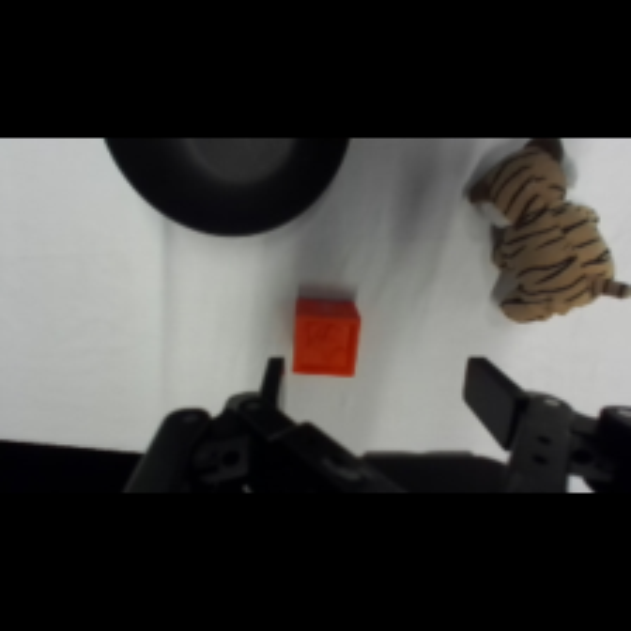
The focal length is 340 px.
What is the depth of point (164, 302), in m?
0.337
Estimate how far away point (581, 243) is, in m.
0.248
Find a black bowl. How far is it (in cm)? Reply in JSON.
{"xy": [226, 181], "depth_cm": 29.6}
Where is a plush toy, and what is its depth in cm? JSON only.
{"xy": [542, 232], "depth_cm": 25.3}
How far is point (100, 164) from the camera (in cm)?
29.7
